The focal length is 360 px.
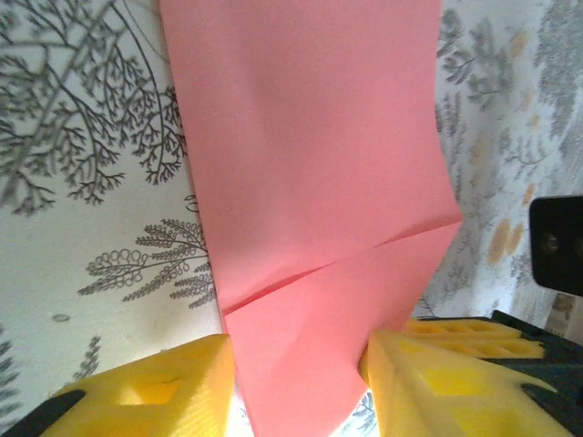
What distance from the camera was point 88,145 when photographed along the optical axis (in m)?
0.073

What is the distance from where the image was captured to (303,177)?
0.111 m

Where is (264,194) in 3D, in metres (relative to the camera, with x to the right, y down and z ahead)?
(-0.009, -0.007, 0.104)

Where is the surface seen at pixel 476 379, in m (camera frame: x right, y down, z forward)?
(0.035, 0.031, 0.068)

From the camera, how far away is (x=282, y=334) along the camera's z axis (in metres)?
0.124

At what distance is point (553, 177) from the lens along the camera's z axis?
0.330 meters

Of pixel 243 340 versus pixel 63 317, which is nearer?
pixel 63 317

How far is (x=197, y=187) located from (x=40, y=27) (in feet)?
0.144

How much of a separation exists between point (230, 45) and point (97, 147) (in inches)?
1.58

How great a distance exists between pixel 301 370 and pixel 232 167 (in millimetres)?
83

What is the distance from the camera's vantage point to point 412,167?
0.142 m

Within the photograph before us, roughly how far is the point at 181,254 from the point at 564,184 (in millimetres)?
414

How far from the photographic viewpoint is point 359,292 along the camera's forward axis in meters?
0.134

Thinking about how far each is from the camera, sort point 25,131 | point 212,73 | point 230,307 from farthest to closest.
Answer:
point 230,307
point 212,73
point 25,131

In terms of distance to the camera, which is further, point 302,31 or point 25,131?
point 302,31

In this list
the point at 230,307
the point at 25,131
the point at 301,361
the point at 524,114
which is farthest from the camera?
the point at 524,114

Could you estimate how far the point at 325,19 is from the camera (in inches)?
4.08

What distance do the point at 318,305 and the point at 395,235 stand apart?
0.040 meters

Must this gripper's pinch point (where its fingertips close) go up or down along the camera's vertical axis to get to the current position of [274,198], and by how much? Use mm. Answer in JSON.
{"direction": "up", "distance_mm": 41}

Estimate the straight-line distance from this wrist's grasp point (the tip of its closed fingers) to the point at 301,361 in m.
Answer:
0.043

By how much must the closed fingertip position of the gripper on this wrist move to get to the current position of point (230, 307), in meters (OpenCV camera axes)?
(-0.022, -0.007, 0.016)

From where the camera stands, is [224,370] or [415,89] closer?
[224,370]

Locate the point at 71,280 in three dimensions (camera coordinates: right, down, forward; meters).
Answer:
(-0.050, 0.014, 0.078)

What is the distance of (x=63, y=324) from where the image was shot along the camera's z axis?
3.13 inches

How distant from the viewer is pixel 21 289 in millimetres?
72

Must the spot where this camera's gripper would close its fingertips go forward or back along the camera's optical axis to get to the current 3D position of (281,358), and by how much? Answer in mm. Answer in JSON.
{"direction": "forward", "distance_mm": 33}

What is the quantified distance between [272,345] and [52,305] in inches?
2.74
